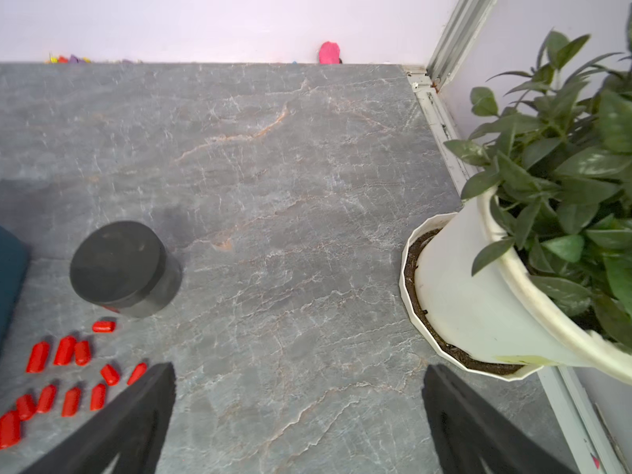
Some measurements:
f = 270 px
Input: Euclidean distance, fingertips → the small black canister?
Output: 184 mm.
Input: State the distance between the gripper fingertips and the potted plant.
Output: 153 mm.
